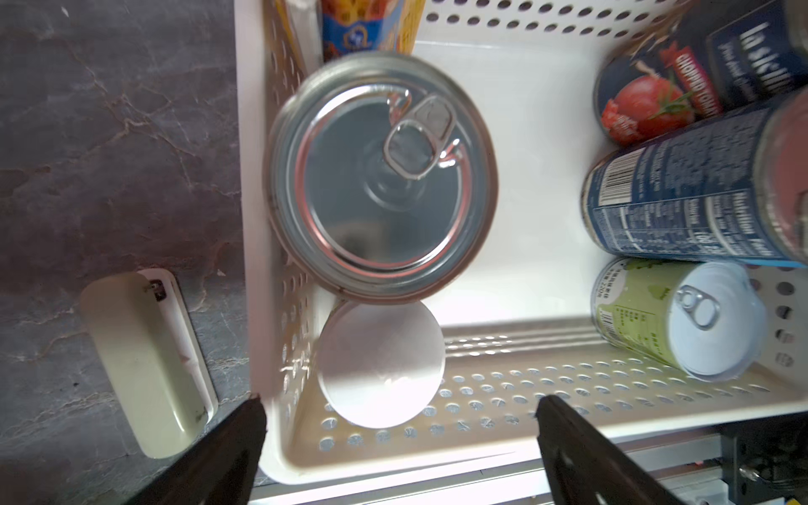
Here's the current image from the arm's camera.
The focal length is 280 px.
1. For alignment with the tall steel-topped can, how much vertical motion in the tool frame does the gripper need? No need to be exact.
Target offset 6 cm up.
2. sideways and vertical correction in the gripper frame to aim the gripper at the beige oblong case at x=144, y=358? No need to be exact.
To line the gripper up with the beige oblong case at x=144, y=358 in its own frame, it should move 14 cm to the left and 4 cm down.
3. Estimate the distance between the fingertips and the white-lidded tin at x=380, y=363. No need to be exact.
It measures 5 cm.
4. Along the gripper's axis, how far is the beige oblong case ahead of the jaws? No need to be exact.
Around 5 cm to go.
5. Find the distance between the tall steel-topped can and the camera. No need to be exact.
The camera is 11 cm from the tall steel-topped can.
